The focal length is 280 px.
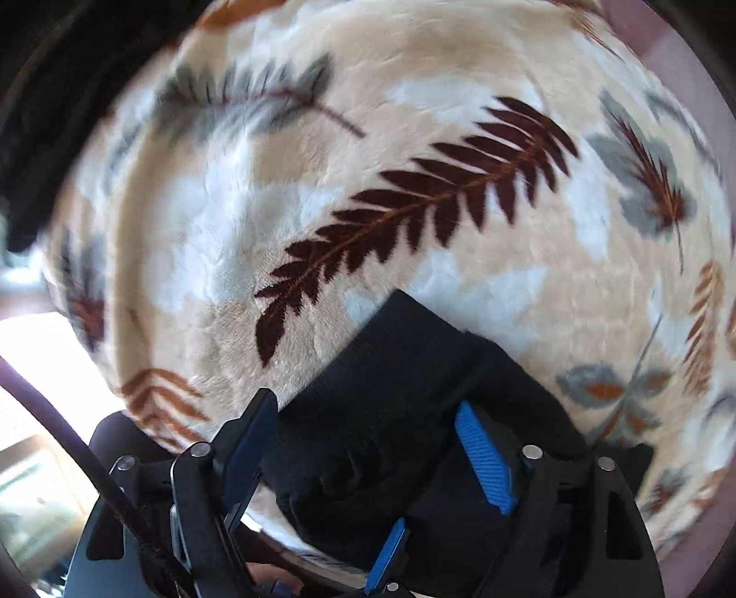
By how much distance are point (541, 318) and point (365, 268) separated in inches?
3.63

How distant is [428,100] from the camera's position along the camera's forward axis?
0.106 m

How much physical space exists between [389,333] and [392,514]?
9.6 cm

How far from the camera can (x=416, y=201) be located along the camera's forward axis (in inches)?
4.67

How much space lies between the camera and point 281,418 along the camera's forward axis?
0.412 feet

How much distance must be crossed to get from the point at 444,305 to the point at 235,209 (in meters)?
0.107

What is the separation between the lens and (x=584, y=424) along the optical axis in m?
0.127

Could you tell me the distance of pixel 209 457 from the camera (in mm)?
66

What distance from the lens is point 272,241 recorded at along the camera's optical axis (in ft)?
0.393

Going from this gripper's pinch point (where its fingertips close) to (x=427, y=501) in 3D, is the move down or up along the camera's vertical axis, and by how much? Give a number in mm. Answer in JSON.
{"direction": "down", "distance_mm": 57}

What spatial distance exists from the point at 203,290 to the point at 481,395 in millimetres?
137

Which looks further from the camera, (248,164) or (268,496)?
(268,496)

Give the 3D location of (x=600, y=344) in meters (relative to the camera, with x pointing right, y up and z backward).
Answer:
(0.138, -0.016, -0.122)

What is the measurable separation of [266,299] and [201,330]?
0.040 m

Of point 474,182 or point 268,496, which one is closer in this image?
point 474,182

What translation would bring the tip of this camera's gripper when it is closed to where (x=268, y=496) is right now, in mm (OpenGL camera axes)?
(-61, -76, -16)

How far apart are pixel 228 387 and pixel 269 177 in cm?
10.5

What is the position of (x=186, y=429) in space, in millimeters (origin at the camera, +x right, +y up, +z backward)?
(-106, -68, -136)

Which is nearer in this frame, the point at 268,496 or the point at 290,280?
the point at 290,280

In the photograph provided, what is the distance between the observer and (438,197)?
11.8 centimetres

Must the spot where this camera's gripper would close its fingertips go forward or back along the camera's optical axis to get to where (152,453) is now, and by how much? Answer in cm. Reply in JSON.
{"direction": "forward", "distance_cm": 2.4}

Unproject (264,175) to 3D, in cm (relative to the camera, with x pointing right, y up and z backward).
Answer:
(-4.5, 6.5, -11.3)

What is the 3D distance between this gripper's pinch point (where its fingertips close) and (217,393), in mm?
78

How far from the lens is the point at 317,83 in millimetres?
103

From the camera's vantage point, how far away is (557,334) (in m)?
0.123
